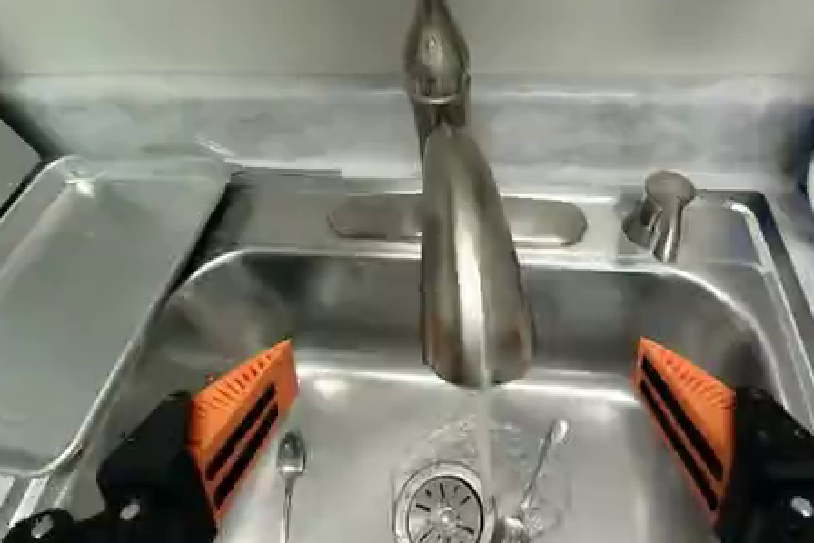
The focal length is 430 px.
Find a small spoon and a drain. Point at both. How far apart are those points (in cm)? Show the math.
Small spoon: at (511, 538), depth ≈ 47.2 cm
Drain: at (442, 514), depth ≈ 49.1 cm
Offset in the image plane ≈ 7.8 cm
Depth offset = 49.1 - 47.2 = 1.9 cm
Straight-line distance = sqrt(offset in the image plane^2 + depth offset^2) = sqrt(7.8^2 + 1.9^2) = 8.0 cm
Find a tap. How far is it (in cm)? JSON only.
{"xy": [475, 315], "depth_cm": 17.7}
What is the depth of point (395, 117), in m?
0.452
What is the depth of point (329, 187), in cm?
48.4
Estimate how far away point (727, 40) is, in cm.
38.0
